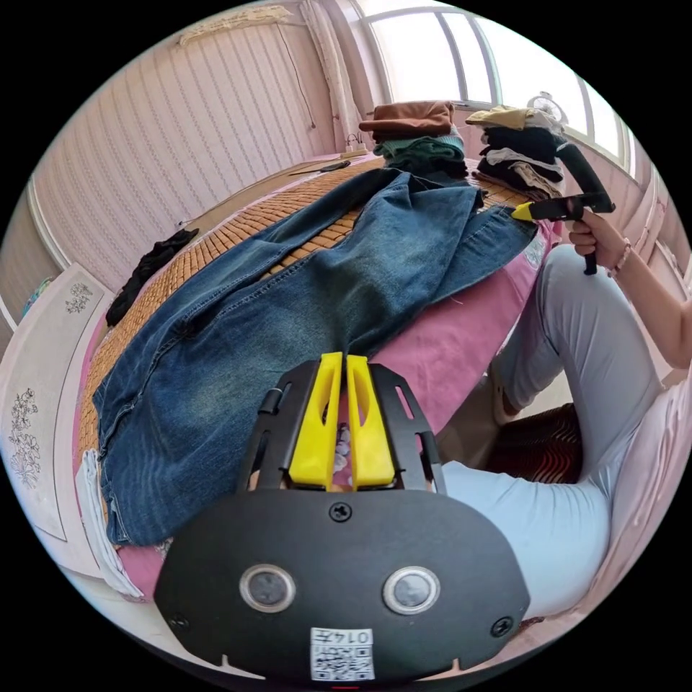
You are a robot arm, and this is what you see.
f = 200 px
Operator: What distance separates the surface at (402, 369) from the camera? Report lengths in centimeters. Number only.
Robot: 23.7
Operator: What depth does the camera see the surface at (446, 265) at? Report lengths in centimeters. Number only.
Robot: 26.4
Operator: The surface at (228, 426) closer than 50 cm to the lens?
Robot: yes
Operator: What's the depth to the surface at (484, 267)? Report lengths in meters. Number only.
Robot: 0.257
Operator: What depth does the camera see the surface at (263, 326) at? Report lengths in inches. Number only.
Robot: 11.5
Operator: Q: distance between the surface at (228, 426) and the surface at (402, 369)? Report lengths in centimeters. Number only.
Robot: 22.6
